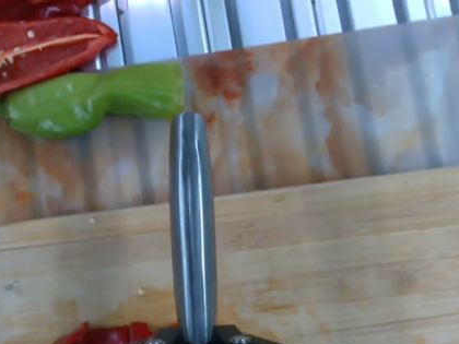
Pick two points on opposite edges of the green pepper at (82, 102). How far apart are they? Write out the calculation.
Actual span ≈ 12.4 cm
Edge pixels: (2, 117), (182, 85)
Apparent span = √((182 - 2)² + (117 - 85)²) = 183 px
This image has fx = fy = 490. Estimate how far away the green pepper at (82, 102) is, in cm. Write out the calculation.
Depth = focal length · actual span / apparent span = 490 · 12.4 / 183 = 33.2 cm
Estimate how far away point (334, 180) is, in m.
0.34
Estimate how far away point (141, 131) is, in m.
0.36
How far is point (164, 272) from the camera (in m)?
0.33
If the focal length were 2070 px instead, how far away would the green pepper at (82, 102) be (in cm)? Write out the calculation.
Depth = focal length · actual span / apparent span = 2070 · 12.4 / 183 = 140.3 cm
